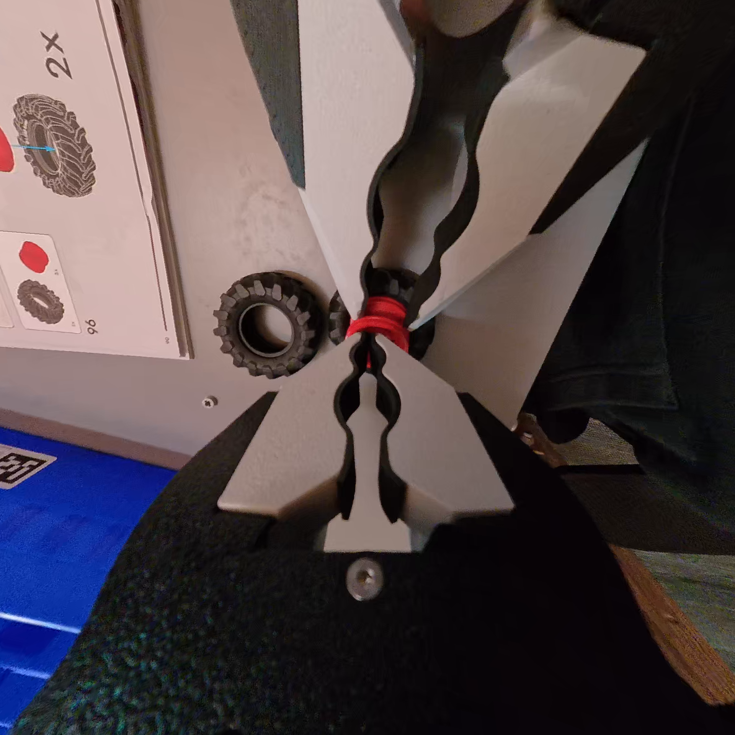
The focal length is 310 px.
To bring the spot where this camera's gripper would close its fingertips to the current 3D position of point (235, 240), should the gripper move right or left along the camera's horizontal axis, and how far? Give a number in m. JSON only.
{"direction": "left", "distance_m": 0.070}

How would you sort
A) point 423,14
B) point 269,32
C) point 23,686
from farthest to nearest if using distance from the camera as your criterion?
point 23,686 > point 423,14 > point 269,32

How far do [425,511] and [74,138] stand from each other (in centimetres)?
21.7

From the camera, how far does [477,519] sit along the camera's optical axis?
6.3 centimetres

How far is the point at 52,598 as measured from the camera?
0.136m

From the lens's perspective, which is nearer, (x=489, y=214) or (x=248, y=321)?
(x=489, y=214)

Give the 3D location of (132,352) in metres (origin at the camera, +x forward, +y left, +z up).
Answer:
(0.188, 0.144, 0.009)

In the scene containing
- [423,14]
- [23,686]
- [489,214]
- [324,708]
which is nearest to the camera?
[324,708]

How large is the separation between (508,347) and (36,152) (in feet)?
0.853

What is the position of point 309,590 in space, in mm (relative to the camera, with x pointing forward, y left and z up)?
(49, 9, -35)

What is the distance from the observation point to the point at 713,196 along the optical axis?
11.4cm

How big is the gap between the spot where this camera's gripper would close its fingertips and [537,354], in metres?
0.106

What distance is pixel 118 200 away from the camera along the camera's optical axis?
6.03 inches

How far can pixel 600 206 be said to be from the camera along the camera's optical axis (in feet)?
0.500

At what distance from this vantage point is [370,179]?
0.274ft

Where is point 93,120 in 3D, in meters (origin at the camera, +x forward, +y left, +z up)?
(0.140, 0.124, 0.112)

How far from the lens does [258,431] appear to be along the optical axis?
0.271 feet

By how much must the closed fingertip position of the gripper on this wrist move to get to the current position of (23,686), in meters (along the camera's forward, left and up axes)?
(0.084, 0.264, -0.259)

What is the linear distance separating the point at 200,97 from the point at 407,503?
0.190 metres

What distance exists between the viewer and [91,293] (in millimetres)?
174

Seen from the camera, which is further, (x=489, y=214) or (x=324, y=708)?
(x=489, y=214)

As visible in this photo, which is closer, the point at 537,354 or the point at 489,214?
the point at 489,214

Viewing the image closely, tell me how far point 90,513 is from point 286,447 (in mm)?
183

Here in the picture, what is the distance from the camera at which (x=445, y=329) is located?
0.180 metres

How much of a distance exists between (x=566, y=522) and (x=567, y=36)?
9.6cm

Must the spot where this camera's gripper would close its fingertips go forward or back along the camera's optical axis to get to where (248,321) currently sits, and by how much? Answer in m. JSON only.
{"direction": "forward", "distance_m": 0.020}

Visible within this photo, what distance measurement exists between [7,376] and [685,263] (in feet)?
1.227
